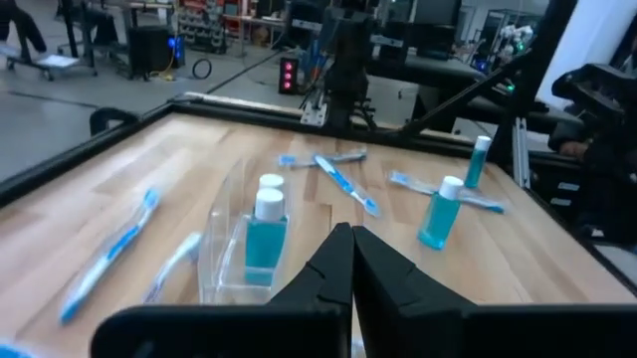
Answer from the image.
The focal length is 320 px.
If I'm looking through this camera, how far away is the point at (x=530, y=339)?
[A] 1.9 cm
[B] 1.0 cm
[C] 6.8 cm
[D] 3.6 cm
D
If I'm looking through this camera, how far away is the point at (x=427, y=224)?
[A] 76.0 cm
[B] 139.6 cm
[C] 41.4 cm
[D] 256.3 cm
C
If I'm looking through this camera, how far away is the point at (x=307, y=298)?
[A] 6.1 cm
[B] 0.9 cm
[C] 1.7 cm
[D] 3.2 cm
A
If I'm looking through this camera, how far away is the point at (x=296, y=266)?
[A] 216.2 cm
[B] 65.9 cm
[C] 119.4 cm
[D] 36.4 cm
D
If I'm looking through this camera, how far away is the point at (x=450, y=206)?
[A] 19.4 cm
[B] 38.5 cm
B
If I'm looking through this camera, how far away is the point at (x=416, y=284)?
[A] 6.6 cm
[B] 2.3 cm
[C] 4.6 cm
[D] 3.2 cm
A
